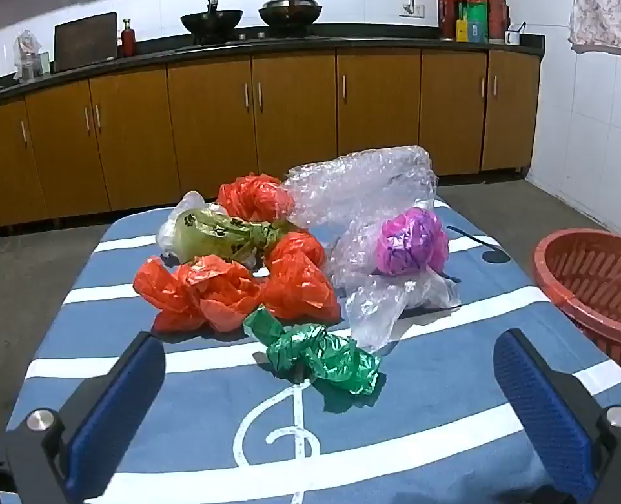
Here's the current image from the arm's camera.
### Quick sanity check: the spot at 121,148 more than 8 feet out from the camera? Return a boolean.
False

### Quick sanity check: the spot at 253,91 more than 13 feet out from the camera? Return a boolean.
False

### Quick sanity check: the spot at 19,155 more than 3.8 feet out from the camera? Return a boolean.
True

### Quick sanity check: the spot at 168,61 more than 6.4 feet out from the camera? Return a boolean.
False

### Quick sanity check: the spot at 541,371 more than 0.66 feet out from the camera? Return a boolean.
False

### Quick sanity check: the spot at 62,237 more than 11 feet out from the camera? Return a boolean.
False

